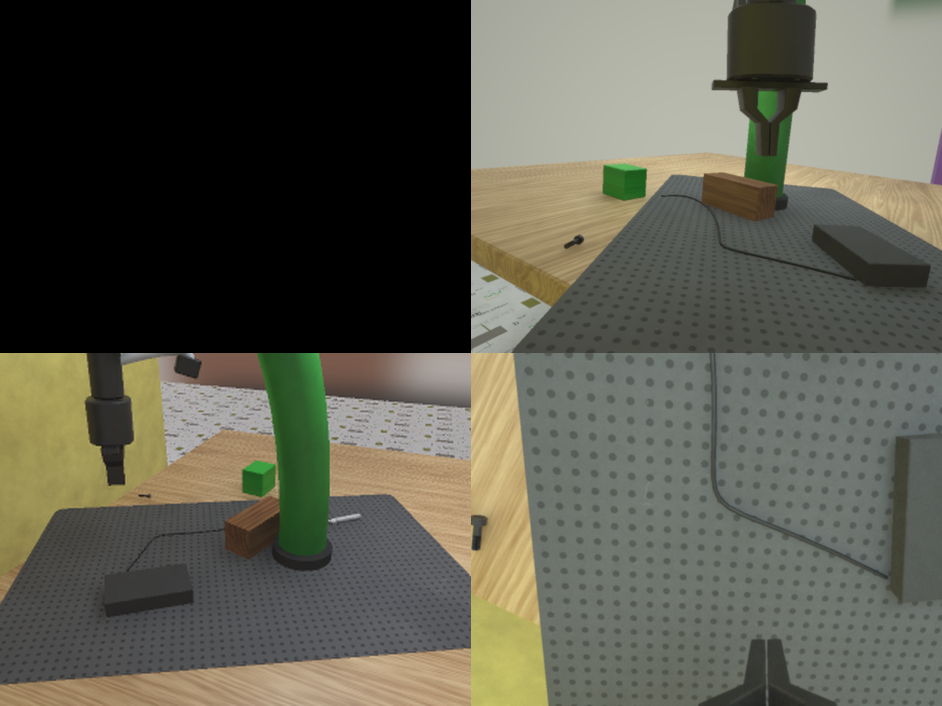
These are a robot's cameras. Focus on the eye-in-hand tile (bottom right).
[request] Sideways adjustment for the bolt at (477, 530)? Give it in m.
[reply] Left: 0.182 meters.
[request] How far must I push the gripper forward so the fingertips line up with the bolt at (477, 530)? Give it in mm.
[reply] Roughly 89 millimeters.
